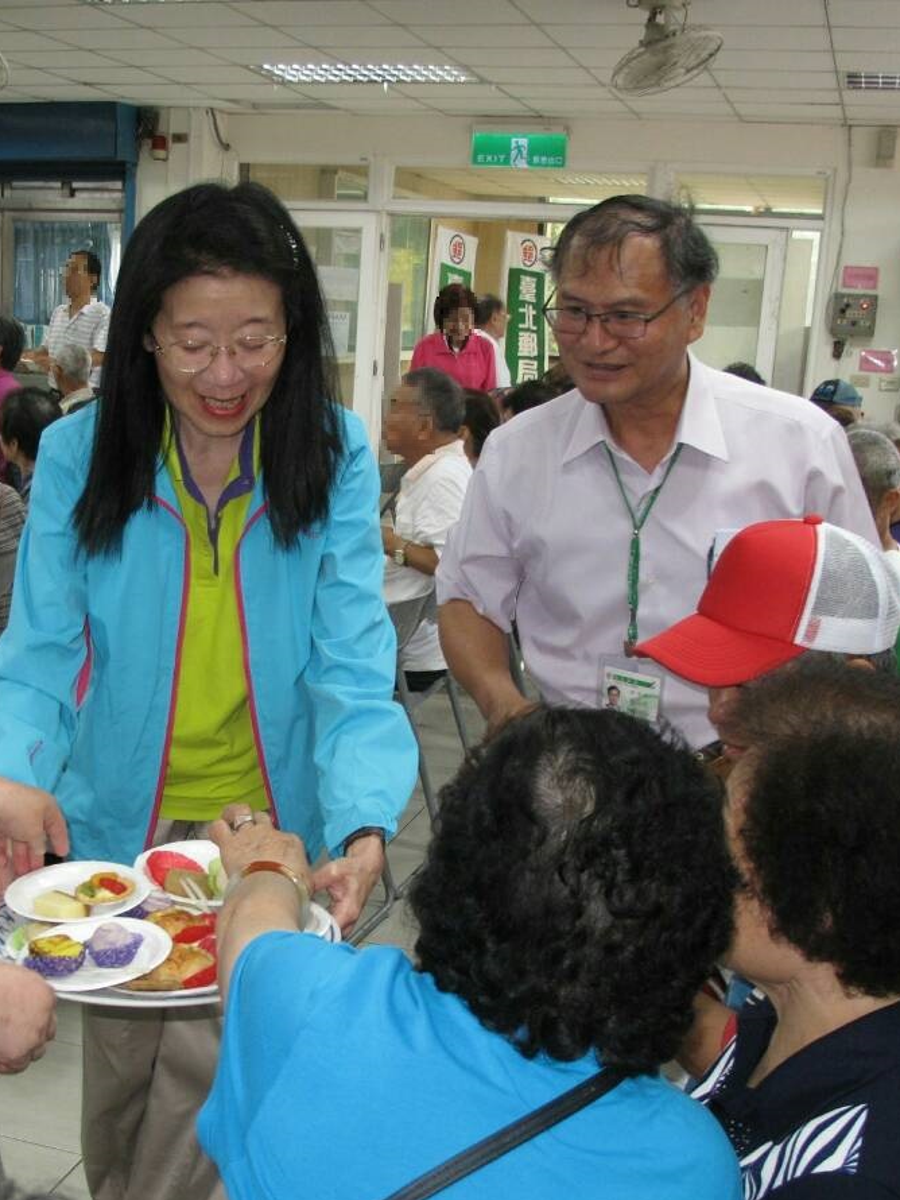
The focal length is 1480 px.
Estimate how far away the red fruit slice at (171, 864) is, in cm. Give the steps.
Opposite edges: (145, 871), (206, 871)
Physical size ≈ 7.7 cm
Size in pixels = 206 - 145 = 61 px
Depth = focal length · physical size / size in pixels = 1480 · 7.7 / 61 = 186.8 cm
